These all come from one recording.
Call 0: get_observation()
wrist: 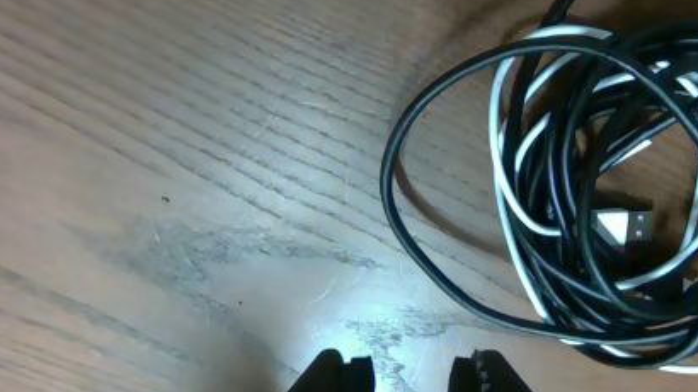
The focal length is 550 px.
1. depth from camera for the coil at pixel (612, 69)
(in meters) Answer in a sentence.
The coil at pixel (612, 69) lies at roughly 0.173 meters from the camera.
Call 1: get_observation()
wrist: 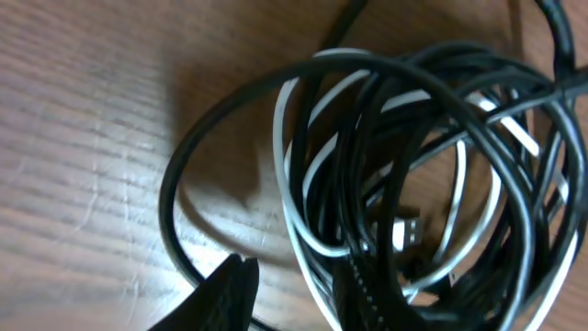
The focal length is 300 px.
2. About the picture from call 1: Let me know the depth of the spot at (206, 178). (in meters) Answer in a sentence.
The distance between the lens and the spot at (206, 178) is 0.109 meters.
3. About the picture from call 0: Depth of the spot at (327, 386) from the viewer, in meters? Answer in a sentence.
The camera sees the spot at (327, 386) at a depth of 0.080 meters.
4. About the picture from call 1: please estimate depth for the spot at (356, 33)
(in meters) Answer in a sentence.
The estimated depth of the spot at (356, 33) from the camera is 0.104 meters.
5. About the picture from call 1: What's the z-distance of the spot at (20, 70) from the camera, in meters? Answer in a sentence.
From the lens, the spot at (20, 70) is about 0.088 meters away.
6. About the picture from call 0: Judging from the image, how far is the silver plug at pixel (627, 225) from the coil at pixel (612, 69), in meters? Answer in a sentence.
The real-world distance between the silver plug at pixel (627, 225) and the coil at pixel (612, 69) is approximately 0.063 meters.
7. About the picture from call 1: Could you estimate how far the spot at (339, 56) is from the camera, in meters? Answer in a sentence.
Relative to the camera, the spot at (339, 56) sits at a depth of 0.091 meters.
